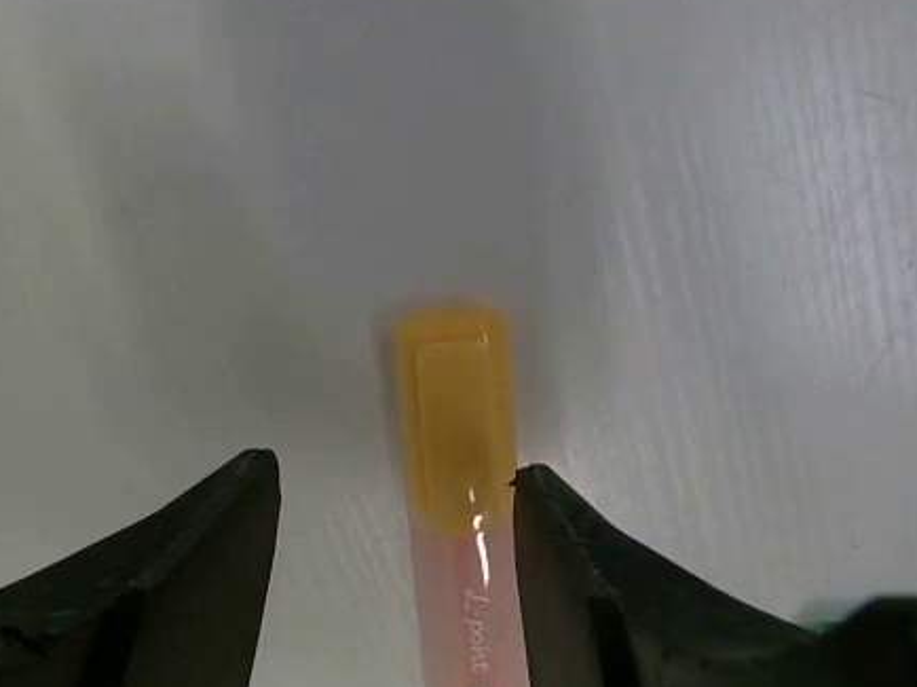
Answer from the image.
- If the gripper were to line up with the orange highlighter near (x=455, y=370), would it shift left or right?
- Right
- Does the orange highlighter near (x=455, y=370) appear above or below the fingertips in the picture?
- Above
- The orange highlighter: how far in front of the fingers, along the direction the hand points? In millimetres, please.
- 26 millimetres
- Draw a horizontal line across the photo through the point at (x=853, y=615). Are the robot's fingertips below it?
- No
